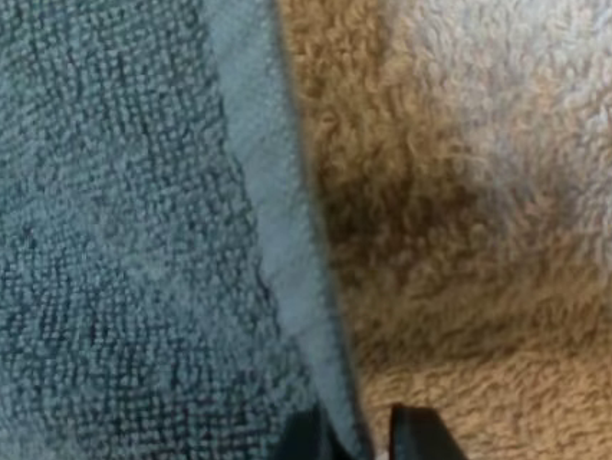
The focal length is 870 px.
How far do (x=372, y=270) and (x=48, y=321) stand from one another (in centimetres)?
5.7

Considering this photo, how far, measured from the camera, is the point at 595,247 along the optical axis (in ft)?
0.467

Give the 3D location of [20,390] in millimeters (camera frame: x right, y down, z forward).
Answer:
(-49, 28, 151)

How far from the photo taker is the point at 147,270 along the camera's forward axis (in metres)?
0.146

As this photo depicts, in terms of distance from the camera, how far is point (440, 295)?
0.151 meters

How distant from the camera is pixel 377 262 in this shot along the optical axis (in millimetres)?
153

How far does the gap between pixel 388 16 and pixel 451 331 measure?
55 mm

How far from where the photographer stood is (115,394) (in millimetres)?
146

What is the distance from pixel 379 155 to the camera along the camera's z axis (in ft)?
0.494

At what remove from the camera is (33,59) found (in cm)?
14.8

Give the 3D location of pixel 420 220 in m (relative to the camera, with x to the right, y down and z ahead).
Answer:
(0.020, -0.002, 0.150)

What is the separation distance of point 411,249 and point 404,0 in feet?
0.136

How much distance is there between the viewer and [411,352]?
154 mm

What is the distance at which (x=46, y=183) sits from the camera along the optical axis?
0.151 meters

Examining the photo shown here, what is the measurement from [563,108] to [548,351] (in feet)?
0.133

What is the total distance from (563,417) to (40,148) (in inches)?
3.92

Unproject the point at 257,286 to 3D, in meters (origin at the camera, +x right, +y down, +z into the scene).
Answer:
(-0.008, 0.009, 0.137)
